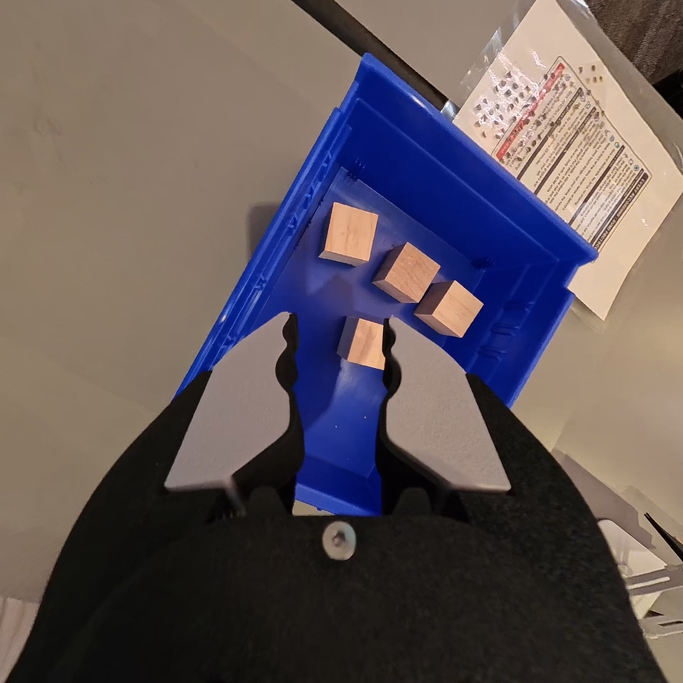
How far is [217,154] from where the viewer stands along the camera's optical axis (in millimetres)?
244

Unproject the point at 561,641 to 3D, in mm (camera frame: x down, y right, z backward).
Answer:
(41, 30, -39)

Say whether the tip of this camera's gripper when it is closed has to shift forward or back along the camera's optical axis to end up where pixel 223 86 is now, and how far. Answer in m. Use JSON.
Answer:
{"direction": "forward", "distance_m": 0.095}

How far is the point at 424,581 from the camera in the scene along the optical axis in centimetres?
4.4

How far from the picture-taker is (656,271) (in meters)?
0.389

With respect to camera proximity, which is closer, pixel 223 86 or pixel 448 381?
pixel 448 381

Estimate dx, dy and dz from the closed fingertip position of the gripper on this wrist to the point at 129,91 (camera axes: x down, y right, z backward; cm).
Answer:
(-18.7, -16.6, -8.2)

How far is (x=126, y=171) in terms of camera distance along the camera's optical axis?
0.232 m

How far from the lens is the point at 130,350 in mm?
251

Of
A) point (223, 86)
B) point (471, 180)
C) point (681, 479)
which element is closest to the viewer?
point (471, 180)

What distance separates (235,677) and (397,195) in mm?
295

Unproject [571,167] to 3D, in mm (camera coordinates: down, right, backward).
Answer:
(-191, 252, -314)

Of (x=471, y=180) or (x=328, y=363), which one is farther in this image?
(x=328, y=363)

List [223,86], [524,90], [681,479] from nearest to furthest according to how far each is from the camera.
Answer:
[223,86]
[524,90]
[681,479]

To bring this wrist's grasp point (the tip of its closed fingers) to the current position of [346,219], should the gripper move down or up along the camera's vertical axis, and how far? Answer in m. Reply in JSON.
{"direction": "up", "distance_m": 0.089}

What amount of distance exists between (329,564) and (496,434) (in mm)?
50

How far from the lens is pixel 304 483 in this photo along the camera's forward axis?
0.253 meters

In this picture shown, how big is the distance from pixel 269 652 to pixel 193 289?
0.264m

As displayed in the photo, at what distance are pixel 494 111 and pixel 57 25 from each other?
0.371 metres

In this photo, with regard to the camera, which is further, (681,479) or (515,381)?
(681,479)

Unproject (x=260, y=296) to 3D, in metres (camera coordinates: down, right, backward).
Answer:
(-0.035, -0.063, -0.224)

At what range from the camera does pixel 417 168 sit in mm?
219

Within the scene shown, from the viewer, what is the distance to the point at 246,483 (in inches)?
2.47

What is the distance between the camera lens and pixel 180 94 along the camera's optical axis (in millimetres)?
233

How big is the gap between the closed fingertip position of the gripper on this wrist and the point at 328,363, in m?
0.148

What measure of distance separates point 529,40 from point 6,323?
0.540 meters

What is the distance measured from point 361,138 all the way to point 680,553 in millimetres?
490
